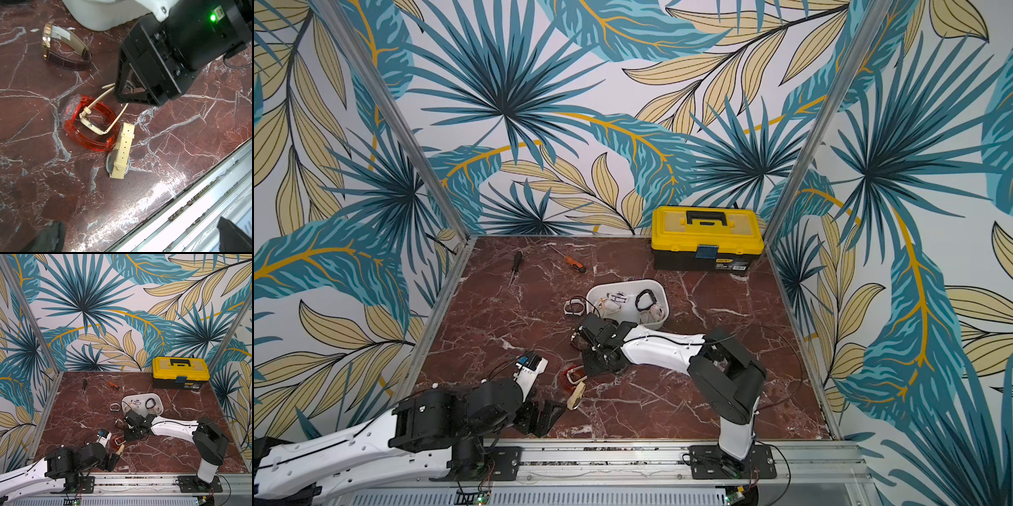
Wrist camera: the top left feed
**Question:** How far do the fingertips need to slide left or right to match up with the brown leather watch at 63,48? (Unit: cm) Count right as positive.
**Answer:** -11.7

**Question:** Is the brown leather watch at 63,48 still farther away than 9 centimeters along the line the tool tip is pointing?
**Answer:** yes

